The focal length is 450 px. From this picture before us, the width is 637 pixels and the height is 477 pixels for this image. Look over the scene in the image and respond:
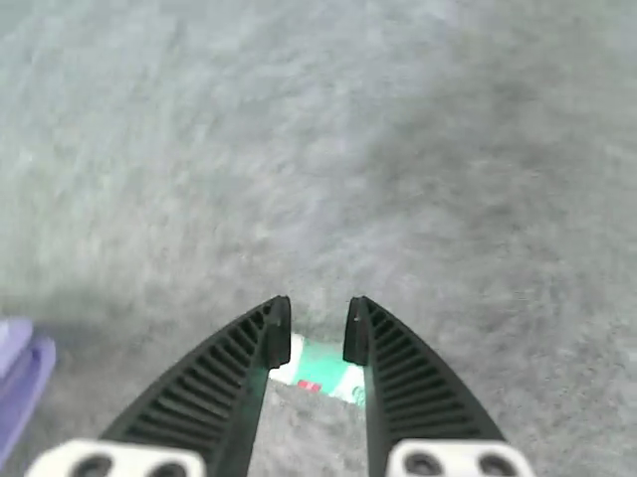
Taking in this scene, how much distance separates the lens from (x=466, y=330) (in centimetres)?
19.3

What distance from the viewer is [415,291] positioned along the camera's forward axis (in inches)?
7.60

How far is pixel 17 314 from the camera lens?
0.199 metres

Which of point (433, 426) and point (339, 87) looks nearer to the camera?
point (433, 426)

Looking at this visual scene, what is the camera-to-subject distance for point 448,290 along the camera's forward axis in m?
0.192

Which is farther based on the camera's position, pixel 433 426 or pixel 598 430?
pixel 598 430

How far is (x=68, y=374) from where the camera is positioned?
7.83 inches

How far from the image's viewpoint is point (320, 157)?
0.192 metres

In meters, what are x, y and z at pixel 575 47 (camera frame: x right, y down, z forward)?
(0.103, -0.080, 0.187)

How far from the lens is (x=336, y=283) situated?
0.194 metres

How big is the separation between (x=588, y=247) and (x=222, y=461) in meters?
0.175

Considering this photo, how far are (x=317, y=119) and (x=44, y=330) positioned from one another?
0.151 meters

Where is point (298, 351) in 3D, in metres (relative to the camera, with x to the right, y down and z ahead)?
(-0.013, 0.048, 0.194)

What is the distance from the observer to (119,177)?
7.69 inches

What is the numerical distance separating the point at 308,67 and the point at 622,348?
180 millimetres

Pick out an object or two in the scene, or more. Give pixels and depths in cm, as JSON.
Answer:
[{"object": "glue stick", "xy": [320, 370], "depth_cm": 19.2}]

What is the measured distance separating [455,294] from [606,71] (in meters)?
0.112
